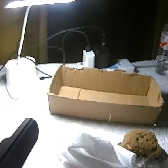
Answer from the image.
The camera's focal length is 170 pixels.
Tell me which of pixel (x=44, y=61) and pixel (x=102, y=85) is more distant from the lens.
pixel (x=44, y=61)
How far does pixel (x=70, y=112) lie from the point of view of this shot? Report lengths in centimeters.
40.2 cm
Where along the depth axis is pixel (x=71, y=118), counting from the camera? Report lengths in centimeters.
41.1 cm
